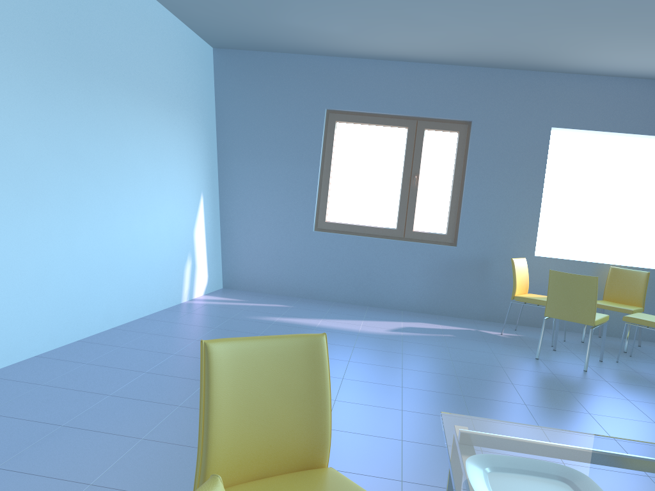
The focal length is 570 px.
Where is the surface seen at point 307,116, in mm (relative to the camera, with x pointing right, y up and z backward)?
(-207, 1330, -5826)

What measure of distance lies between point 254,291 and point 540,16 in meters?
3.69

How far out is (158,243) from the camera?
4.52m

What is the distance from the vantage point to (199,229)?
5.40 meters

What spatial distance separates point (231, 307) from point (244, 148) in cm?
179

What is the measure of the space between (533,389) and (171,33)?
3.99 meters

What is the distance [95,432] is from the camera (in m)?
2.33

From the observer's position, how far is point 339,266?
589cm

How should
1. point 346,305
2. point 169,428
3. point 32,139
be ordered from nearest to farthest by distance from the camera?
point 169,428 < point 32,139 < point 346,305

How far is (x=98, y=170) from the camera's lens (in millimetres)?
3635

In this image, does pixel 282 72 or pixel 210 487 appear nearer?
pixel 210 487

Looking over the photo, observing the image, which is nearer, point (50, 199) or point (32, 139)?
point (32, 139)

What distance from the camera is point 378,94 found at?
225 inches

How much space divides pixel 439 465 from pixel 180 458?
1054 mm

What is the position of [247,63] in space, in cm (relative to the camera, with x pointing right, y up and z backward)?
(-82, 188, -587)

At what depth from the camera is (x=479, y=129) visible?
5.62m

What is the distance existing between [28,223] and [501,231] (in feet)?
13.9

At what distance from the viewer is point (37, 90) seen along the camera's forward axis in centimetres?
304

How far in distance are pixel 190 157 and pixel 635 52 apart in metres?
3.89

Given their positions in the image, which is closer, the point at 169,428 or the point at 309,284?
the point at 169,428

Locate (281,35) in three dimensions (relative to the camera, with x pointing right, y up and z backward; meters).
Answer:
(-0.42, 1.92, -5.19)

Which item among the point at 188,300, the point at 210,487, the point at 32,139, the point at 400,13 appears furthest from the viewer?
the point at 188,300

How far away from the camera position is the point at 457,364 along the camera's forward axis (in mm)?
3962
